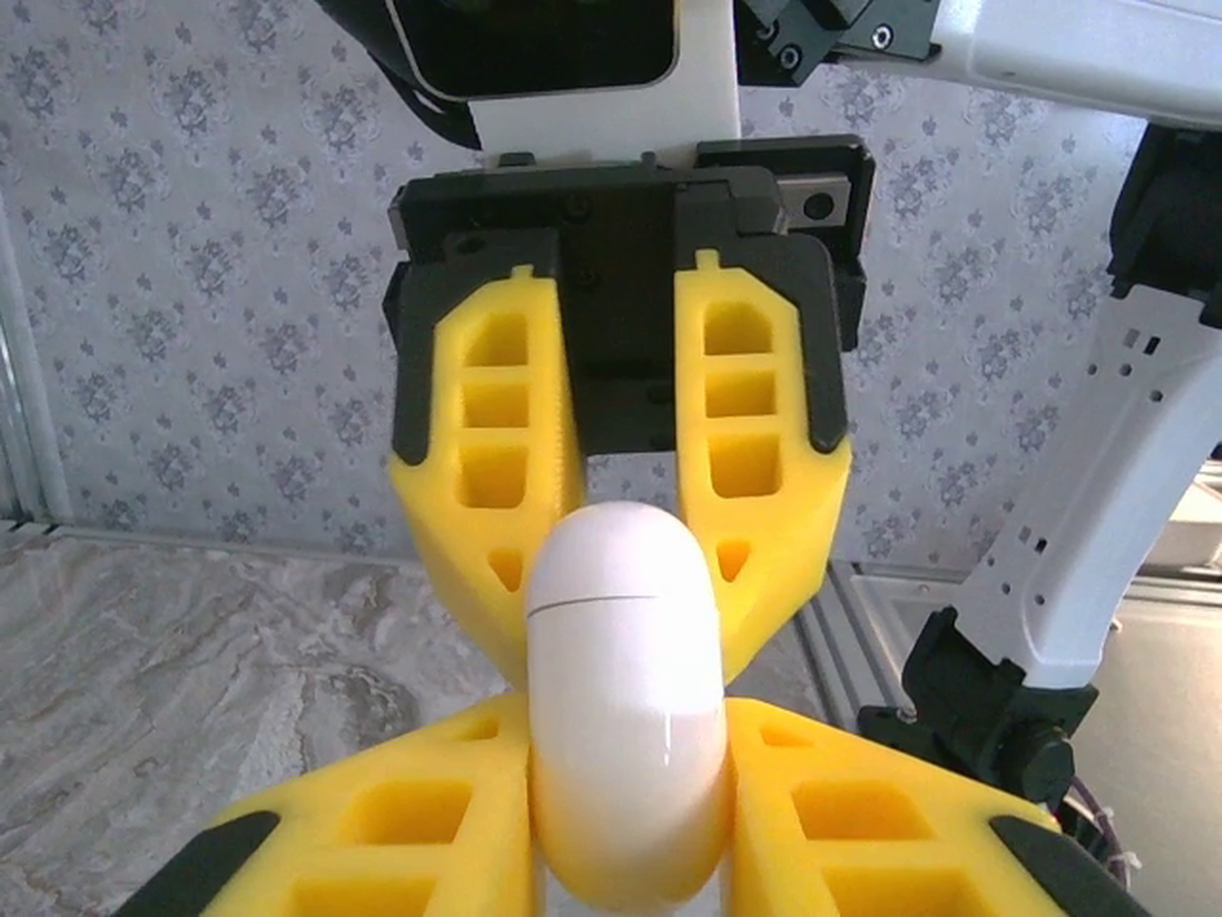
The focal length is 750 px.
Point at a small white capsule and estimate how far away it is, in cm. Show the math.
Pixel: (627, 688)
Edge pixels: (529, 712), (723, 702)
Apparent size = √((723 - 529)² + (712 - 702)²) = 194 px
Actual size ≈ 2.0 cm
Depth = focal length × actual size / apparent size = 750 × 2.0 / 194 = 7.7 cm
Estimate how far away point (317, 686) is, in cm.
51.9
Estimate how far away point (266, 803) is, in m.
0.064
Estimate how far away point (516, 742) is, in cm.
7.6
